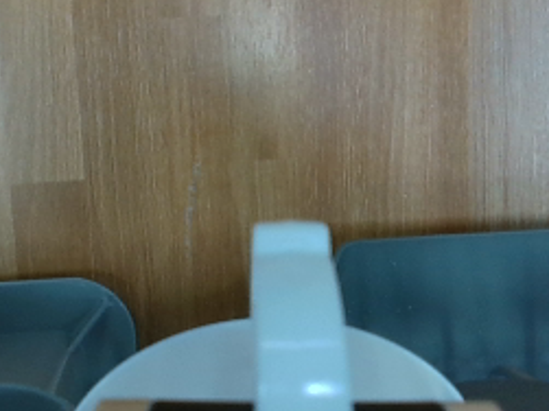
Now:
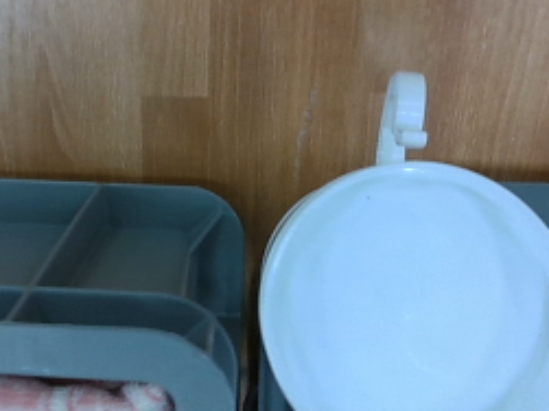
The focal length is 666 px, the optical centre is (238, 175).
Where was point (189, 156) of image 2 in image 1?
[69, 246]
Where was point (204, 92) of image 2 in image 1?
[80, 175]
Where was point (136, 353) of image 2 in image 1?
out of view
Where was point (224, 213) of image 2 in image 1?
[109, 304]
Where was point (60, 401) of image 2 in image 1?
out of view
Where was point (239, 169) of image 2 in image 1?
[125, 256]
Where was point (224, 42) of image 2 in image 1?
[96, 121]
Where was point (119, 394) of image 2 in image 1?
out of view
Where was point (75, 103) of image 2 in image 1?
out of view
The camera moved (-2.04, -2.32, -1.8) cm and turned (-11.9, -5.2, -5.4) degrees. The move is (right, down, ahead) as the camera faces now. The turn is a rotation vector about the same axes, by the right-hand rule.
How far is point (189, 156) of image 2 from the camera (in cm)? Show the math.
In image 1: (69, 246)
Lens distortion: small
With the camera's turn undone = (69, 246) rotated by (11.9, 5.2, 5.4) degrees = (133, 94)
Parallax in y = 94 - 156 = -62 px
Pixels from centre = 94 - 175 = -81 px
Depth = (focal length * move down - pixels from centre * move ahead) / parallax = (666 * (-2.32) - (-81) * (-1.8)) / (-62) = (-1545.12 - 145.8) / (-62) = -1690.92 / (-62) = 27.3 cm
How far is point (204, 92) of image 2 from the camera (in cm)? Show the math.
In image 1: (80, 175)
Lens distortion: small
With the camera's turn undone = (80, 175) rotated by (11.9, 5.2, 5.4) degrees = (147, 24)
Parallax in y = 24 - 92 = -68 px
Pixels from centre = 24 - 175 = -151 px
Depth = (focal length * move down - pixels from centre * move ahead) / parallax = (666 * (-2.32) - (-151) * (-1.8)) / (-68) = (-1545.12 - 271.8) / (-68) = -1816.92 / (-68) = 26.7 cm
